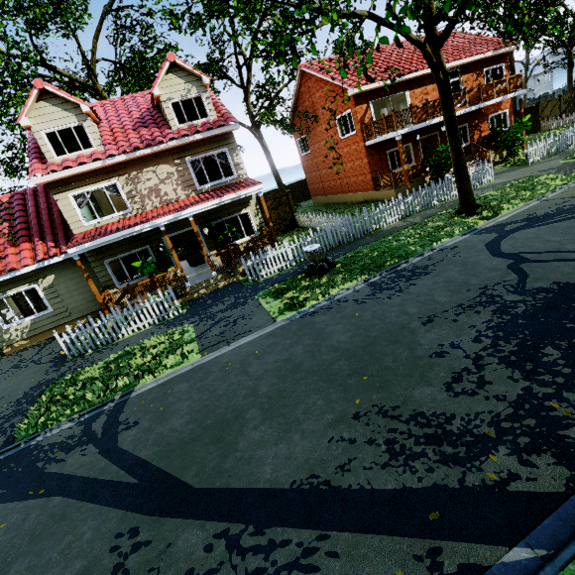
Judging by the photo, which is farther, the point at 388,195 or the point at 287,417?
the point at 388,195

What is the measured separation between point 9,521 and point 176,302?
758 cm

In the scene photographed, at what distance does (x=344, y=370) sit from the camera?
6176mm

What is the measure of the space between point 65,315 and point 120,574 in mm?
13972

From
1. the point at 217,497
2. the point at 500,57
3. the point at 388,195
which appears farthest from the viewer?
the point at 500,57

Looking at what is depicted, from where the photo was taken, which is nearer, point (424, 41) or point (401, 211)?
point (424, 41)

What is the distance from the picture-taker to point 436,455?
4024 mm

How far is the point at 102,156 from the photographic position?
1313 centimetres

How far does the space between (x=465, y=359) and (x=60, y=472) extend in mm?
7701

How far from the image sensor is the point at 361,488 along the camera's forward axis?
13.0ft

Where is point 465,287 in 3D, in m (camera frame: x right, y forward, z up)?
(4.33, 7.56, 0.02)

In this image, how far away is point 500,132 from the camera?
64.5 feet

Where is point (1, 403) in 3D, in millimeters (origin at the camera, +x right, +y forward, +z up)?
(-8557, 9884, -3482)

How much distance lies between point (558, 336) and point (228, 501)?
5.76 metres

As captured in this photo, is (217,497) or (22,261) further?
(22,261)

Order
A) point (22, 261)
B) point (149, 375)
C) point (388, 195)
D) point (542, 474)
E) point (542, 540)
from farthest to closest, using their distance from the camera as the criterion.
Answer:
point (388, 195) → point (22, 261) → point (149, 375) → point (542, 474) → point (542, 540)

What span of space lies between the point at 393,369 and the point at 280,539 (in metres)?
3.18

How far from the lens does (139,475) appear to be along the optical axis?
5.44 meters

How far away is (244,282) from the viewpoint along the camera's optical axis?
13.6m

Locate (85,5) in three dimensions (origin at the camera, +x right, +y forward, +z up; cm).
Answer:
(-1479, 2335, 2075)

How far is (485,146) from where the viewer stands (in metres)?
19.9

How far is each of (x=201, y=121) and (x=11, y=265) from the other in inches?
399

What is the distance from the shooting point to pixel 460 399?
15.4 feet
